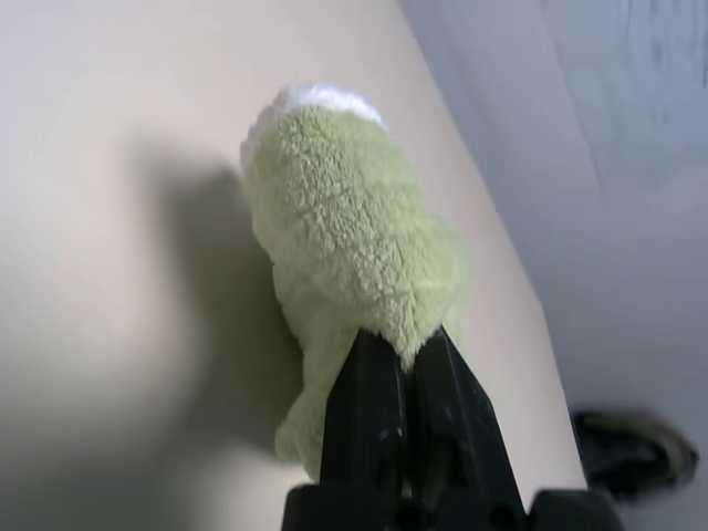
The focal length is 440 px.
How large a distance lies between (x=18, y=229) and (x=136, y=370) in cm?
4.4

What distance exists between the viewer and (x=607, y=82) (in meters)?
0.708

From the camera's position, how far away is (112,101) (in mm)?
138

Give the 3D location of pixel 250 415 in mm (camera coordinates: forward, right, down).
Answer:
(149, -35, 50)

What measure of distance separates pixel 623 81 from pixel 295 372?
0.781 metres

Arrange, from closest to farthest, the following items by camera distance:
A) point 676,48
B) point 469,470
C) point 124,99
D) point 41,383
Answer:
point 469,470 → point 41,383 → point 124,99 → point 676,48

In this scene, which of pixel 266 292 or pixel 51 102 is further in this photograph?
pixel 266 292

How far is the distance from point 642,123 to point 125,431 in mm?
885

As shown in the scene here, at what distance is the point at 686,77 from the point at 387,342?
2.783 feet

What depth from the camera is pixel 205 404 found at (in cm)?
13.4

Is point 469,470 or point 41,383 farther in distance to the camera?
point 41,383

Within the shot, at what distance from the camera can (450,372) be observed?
0.084m

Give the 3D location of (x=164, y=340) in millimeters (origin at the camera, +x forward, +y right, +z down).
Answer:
(127, -55, 21)

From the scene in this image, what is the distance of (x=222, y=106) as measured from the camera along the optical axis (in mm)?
190

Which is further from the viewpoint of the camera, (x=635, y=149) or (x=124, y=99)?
(x=635, y=149)

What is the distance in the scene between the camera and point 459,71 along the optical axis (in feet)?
2.444

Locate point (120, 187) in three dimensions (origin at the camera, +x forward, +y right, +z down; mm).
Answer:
(131, -70, -24)

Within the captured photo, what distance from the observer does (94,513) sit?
3.91 inches

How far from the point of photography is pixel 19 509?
0.088 m

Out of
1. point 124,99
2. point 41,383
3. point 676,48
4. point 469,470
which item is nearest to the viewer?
point 469,470

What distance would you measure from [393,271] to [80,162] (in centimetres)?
9.4

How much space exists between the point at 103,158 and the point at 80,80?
0.026 meters

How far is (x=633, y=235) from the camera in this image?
2.893ft
